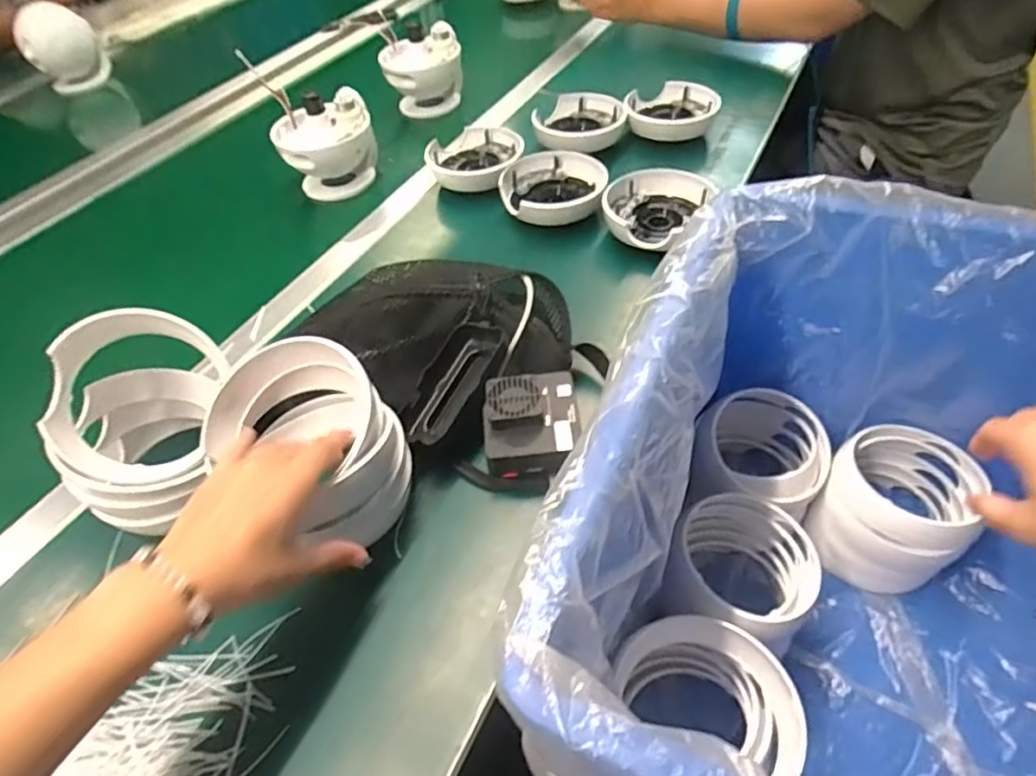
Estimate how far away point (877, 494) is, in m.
0.486
